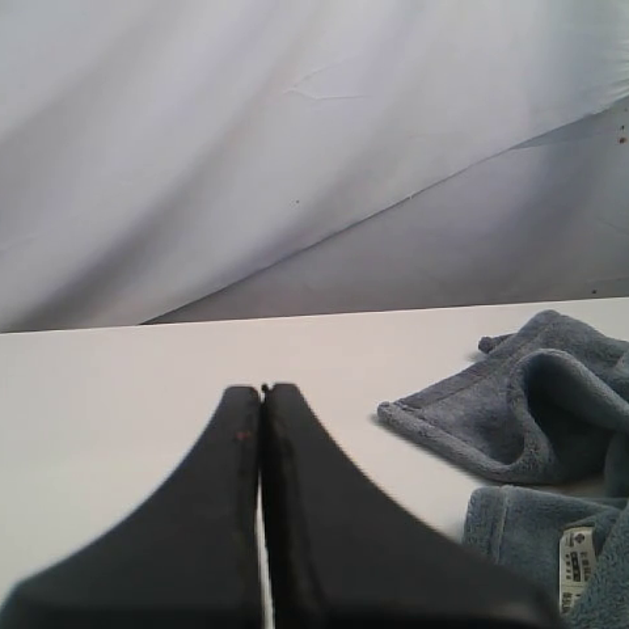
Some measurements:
Input: My fingers vs the white care label: how far apart, left to right?
1: right by 123 mm 2: left by 123 mm
Output: 1: right by 123 mm
Input: Looking at the gripper, is the towel at <565, 402> off to its left or its right?
1: right 2: left
Output: 1: right
Input: How far is the towel at <565, 402> in front of your fingers, counting only the gripper's forward direction?
1: 124 mm 2: 195 mm
Output: 2: 195 mm
Input: As the gripper's camera sees it, which way, up or down, to aim at the white care label?
1: up 2: down
Output: 2: down
Input: How far is the white care label in front of your fingers, counting only the gripper's forward direction?
1: 214 mm 2: 99 mm 3: 461 mm
Output: 2: 99 mm
